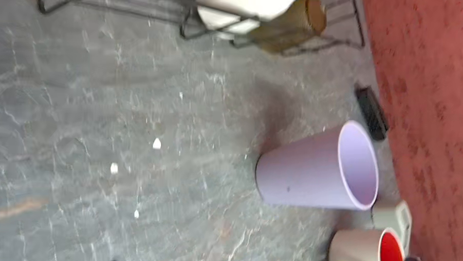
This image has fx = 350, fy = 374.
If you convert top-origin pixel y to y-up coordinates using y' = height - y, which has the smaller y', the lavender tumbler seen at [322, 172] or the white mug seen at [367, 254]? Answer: the white mug
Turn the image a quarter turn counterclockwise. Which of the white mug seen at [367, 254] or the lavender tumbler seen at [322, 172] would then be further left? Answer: the lavender tumbler
